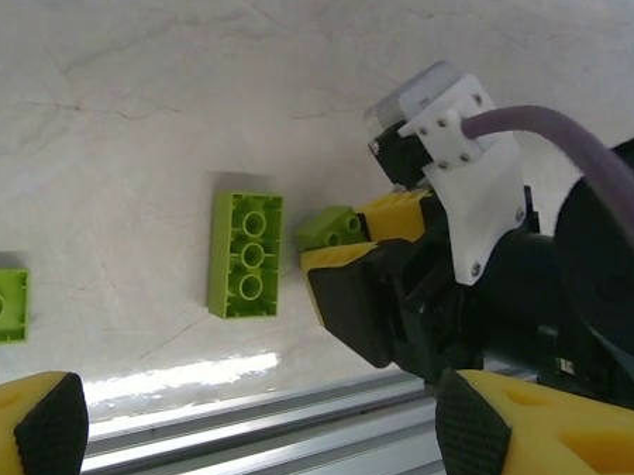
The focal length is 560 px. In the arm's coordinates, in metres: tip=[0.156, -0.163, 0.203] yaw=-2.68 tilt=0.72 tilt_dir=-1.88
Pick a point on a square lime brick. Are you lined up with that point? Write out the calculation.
Square lime brick: at (333, 229)
Where the gripper would land if lowered straight down: (46, 281)
Gap right in the picture ≈ 0.144 m
Gap up in the picture ≈ 0.021 m
Picture right, in the arm's axes = (cos(yaw), sin(yaw)) = (cos(-2.68), sin(-2.68)) = (-0.895, -0.445)
Picture up, in the arm's axes = (-sin(yaw), cos(yaw)) = (0.445, -0.895)
Move = gap right * picture right + gap up * picture up = 0.144 * (-0.895, -0.445) + 0.021 * (0.445, -0.895) = (-0.120, -0.083) m
Target = tip + move = (0.156, -0.163) + (-0.120, -0.083) = (0.036, -0.246) m
Distance to move = sqrt((-0.120)^2 + (-0.083)^2) = 0.146 m
Lined up (within 0.02 m)? 0.146 >= 0.02, so no
